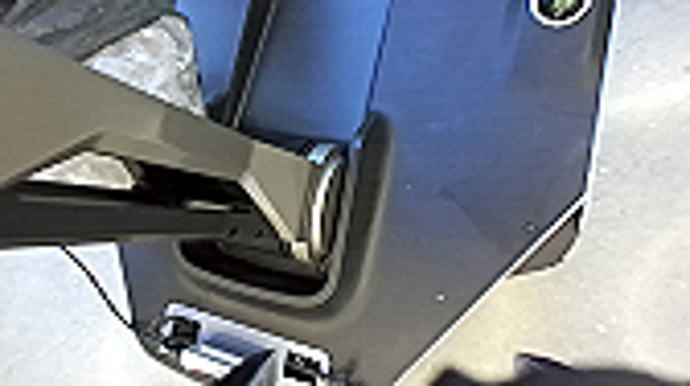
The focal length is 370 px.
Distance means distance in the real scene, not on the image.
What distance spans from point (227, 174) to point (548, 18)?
337mm

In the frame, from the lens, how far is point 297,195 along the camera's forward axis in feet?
1.040

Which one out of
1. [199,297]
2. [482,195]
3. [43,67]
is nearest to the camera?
[43,67]

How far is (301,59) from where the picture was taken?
0.481 m

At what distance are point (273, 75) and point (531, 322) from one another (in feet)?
1.845

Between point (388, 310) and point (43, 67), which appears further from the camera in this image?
point (388, 310)

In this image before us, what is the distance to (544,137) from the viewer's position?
355 millimetres

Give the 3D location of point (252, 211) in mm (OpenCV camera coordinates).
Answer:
(-71, 14, 290)

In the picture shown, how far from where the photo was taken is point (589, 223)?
593 mm

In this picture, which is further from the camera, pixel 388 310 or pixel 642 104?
pixel 642 104

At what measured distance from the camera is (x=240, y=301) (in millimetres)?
451

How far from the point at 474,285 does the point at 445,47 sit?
24.8 centimetres

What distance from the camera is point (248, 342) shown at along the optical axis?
44.6 centimetres

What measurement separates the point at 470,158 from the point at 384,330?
19.5 cm

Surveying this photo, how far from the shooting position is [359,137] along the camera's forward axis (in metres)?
0.387

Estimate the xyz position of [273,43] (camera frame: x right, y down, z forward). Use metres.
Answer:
(-0.095, -0.204, 0.500)

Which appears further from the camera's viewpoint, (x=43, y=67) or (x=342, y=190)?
(x=342, y=190)

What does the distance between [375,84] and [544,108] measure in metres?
0.172

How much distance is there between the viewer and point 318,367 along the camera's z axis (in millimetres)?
402

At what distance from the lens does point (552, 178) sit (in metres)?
0.347

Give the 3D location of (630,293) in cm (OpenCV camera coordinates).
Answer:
(44.9, 15.6, 58.0)

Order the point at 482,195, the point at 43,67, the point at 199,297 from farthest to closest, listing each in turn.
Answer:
the point at 199,297 > the point at 482,195 > the point at 43,67

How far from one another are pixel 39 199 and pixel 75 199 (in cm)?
1.8
